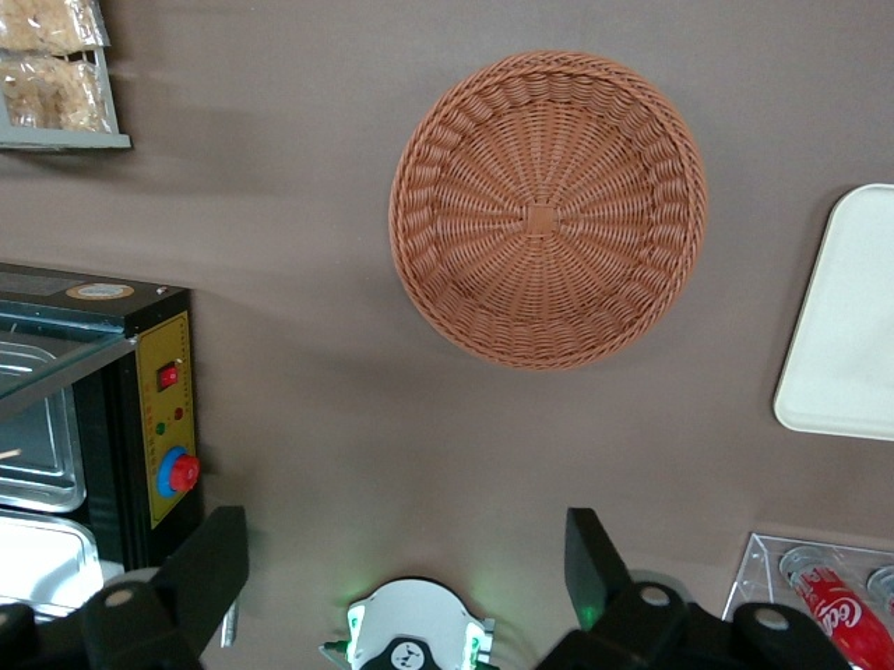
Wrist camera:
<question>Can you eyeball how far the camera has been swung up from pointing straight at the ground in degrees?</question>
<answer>~19°</answer>
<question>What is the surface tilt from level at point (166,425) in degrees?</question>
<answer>~89°</answer>
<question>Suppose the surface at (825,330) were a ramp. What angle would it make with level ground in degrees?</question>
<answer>~1°</answer>
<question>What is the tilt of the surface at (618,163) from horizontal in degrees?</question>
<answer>~2°</answer>
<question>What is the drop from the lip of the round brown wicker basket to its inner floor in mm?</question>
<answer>~45mm</answer>
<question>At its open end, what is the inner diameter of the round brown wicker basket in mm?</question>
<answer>~274mm</answer>
